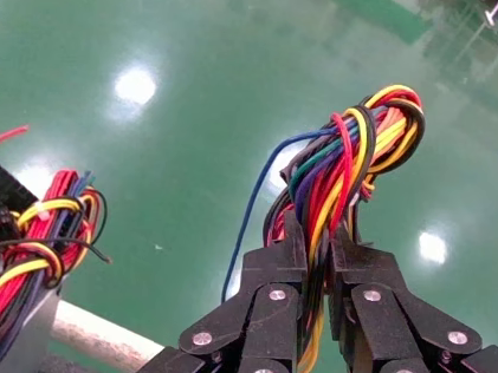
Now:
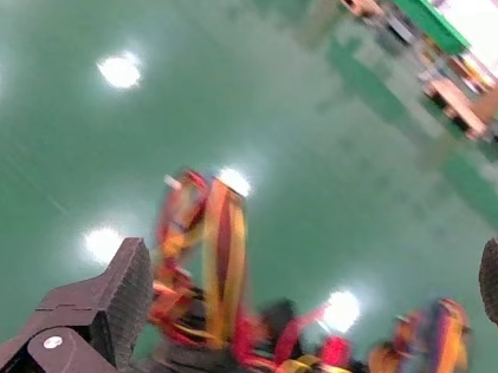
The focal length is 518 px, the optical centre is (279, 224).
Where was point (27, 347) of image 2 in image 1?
on the gripper
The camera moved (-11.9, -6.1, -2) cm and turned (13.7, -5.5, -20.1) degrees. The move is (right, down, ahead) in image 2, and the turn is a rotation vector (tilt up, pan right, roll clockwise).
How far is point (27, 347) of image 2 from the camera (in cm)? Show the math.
Match in image 1: it moves with the camera, so can't triangulate
Depth by eye ≈ 9.7 cm
